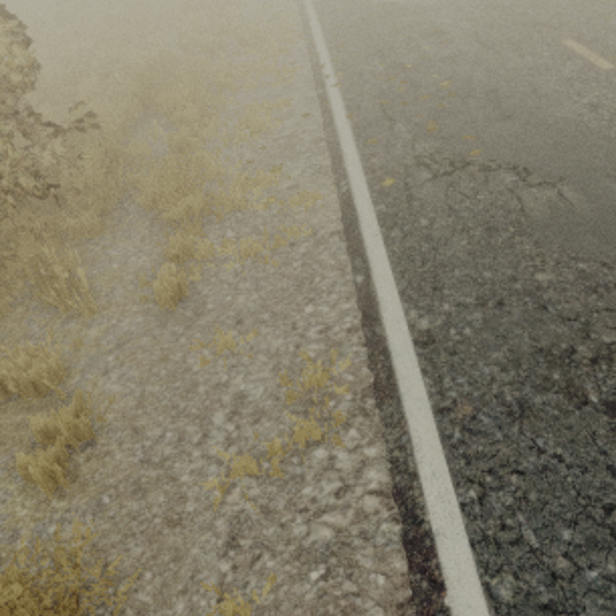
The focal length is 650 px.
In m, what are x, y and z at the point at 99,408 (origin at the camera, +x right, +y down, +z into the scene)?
(-1.48, 0.69, 5.06)

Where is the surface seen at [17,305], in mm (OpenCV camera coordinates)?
(-2681, -76, 6438)

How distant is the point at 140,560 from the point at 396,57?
825 centimetres

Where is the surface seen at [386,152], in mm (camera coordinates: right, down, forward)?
(916, -1809, 7202)

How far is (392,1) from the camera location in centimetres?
1280

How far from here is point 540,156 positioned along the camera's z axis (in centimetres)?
634

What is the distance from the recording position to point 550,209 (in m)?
5.57

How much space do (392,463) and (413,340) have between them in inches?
39.2

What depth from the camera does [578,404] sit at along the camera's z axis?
3.91 metres

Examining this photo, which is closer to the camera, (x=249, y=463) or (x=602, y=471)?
(x=602, y=471)

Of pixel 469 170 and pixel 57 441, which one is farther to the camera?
pixel 469 170

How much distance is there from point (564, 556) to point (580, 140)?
4.65 m

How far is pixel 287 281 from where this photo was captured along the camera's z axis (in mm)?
5874

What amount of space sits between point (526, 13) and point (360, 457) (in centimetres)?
945

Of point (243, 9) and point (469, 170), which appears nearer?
point (469, 170)

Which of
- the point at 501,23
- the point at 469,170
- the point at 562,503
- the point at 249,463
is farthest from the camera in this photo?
the point at 501,23

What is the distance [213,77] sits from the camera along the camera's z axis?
10290 millimetres

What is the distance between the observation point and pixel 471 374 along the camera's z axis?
4.32m

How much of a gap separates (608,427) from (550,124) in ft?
14.1

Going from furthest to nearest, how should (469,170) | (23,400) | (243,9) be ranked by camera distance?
(243,9) > (469,170) > (23,400)

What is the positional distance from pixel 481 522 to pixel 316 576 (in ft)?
3.04

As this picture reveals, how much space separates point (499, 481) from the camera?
145 inches

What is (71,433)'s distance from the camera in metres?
4.76
